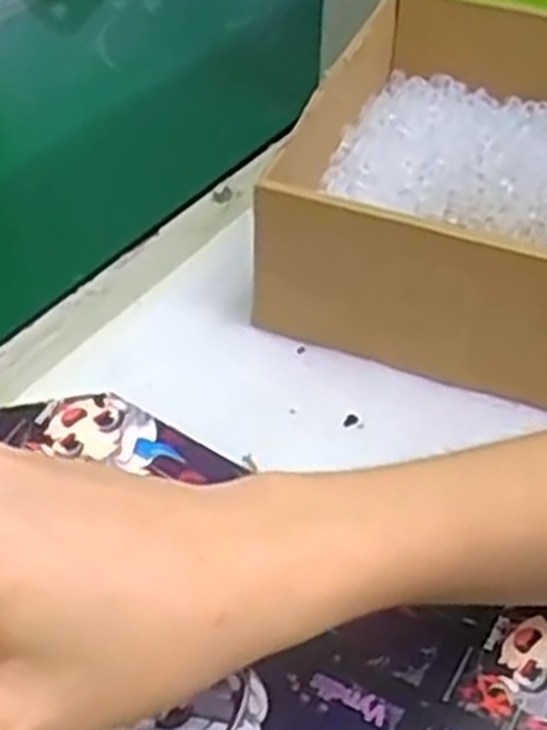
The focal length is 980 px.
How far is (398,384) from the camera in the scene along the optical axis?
15.84 inches

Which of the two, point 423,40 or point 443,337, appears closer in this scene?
point 443,337

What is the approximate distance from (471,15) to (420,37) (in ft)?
0.115

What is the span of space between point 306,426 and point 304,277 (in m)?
0.059

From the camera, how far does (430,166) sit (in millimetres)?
489

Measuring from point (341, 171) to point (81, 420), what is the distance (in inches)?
7.28

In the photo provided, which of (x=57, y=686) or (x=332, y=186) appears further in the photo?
(x=332, y=186)

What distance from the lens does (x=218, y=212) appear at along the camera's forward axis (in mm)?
505

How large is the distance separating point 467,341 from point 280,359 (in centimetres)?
7.8

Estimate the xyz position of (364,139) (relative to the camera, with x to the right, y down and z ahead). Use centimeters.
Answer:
(4.5, -10.9, 48.8)

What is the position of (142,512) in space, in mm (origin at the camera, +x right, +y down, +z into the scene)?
(-29, 32, 214)

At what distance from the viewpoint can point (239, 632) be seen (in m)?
0.213

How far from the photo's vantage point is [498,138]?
49.7 centimetres

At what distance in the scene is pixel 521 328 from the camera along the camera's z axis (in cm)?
37.2

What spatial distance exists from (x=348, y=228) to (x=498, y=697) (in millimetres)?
175

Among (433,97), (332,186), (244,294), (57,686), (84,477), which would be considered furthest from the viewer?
(433,97)

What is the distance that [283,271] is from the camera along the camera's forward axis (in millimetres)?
395

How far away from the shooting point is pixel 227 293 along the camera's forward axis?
0.425m

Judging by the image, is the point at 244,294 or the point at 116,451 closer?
the point at 116,451

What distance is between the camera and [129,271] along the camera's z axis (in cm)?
46.3

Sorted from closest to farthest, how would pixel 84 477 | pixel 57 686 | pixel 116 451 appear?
pixel 57 686
pixel 84 477
pixel 116 451

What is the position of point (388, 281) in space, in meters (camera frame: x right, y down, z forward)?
(0.044, -0.032, 0.377)

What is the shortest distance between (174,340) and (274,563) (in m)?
0.204
